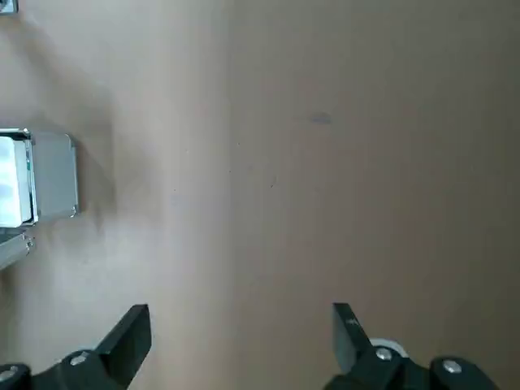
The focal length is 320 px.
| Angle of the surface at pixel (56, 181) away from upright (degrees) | 2° |
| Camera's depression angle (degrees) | 84° |
